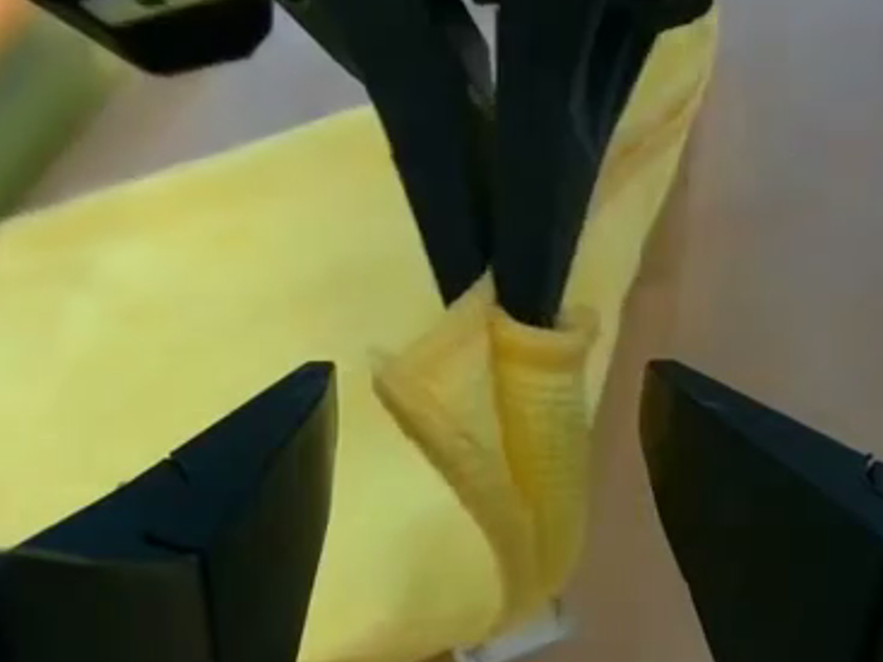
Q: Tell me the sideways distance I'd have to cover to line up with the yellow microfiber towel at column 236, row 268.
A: That's 6.9 cm left.
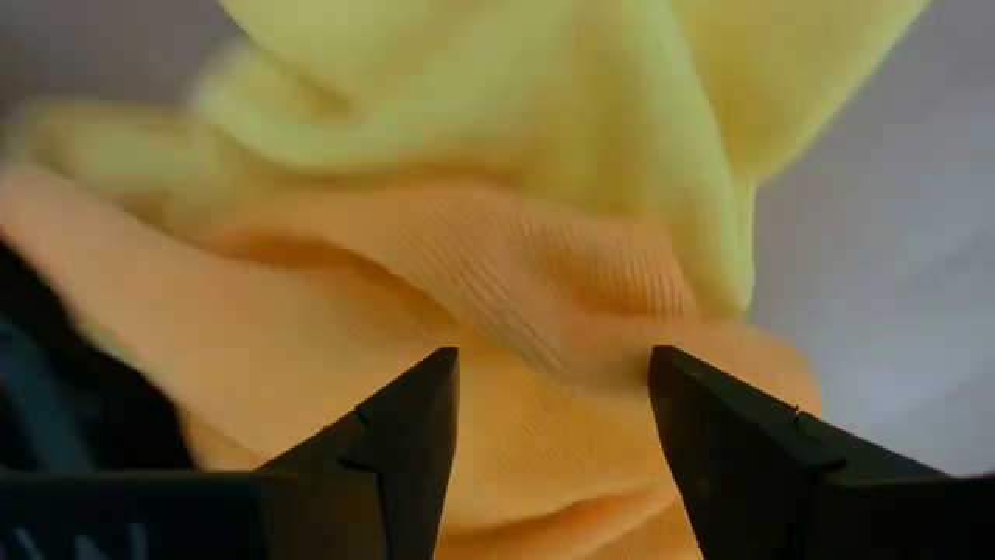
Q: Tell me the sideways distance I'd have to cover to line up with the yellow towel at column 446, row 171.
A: That's 2.4 cm left.
